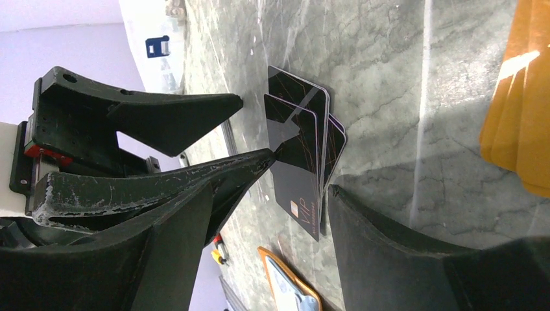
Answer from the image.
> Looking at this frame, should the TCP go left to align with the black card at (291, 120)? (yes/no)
no
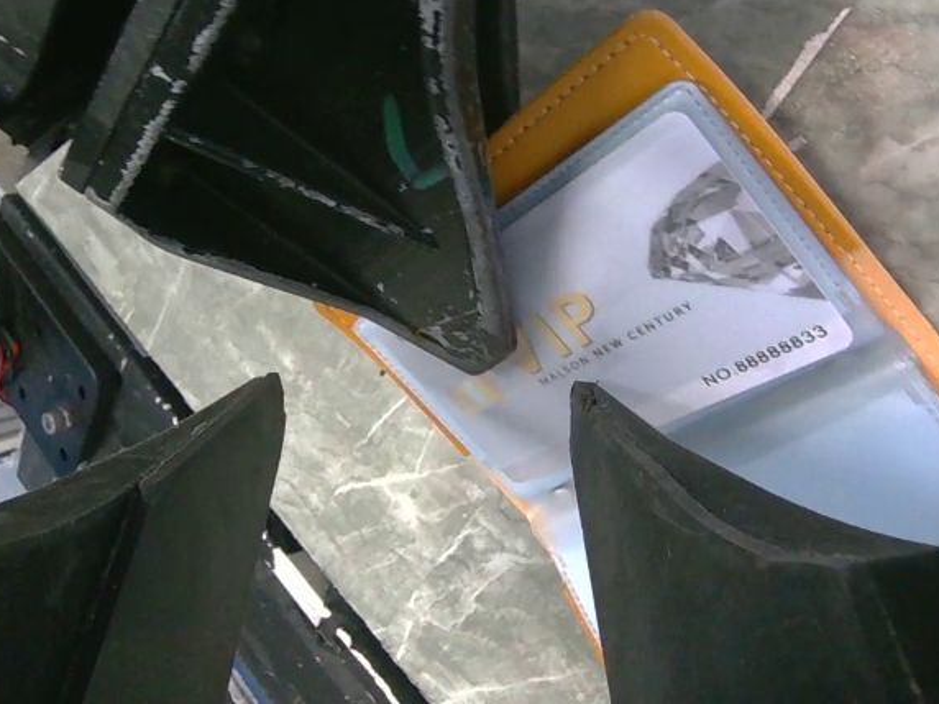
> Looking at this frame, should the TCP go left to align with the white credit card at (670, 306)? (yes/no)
no
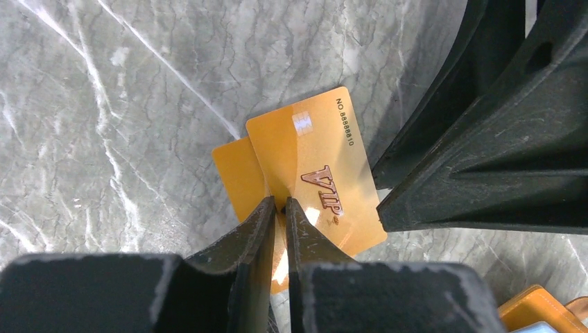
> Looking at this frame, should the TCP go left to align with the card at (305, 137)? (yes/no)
no
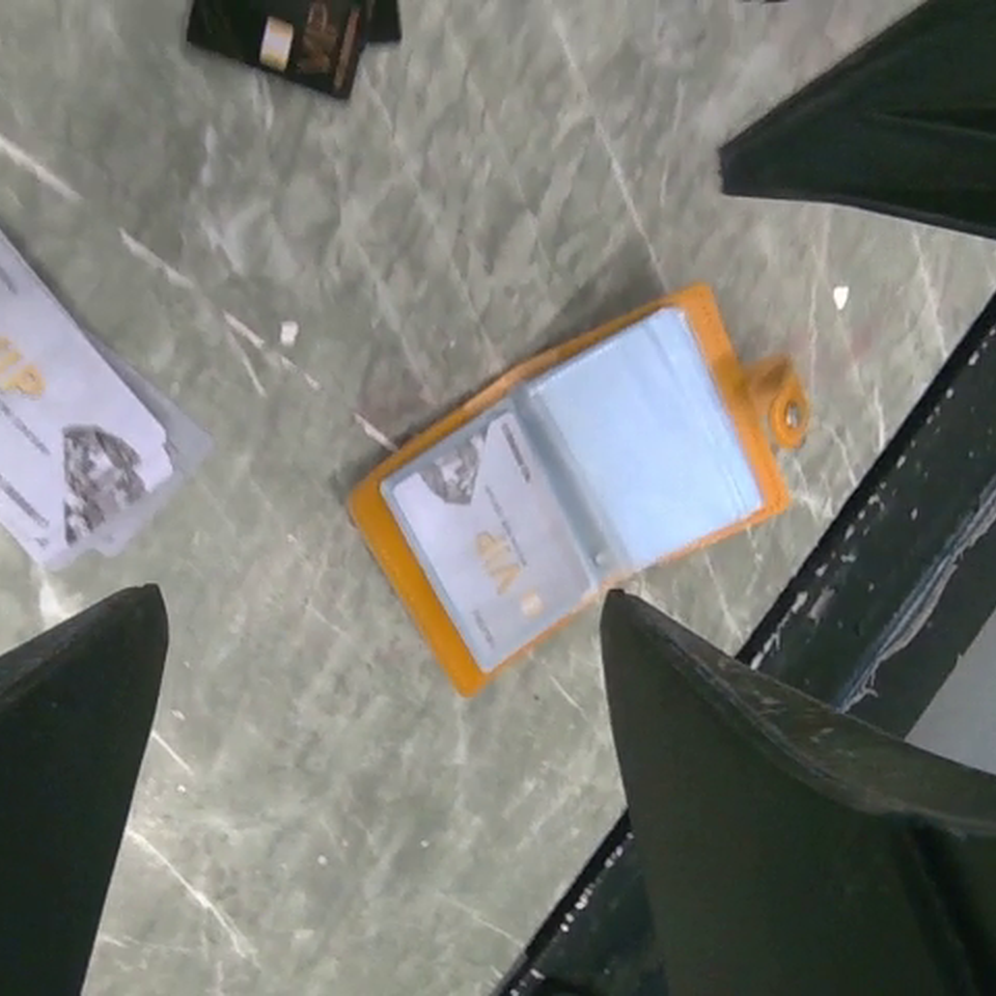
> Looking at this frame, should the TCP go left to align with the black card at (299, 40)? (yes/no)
yes
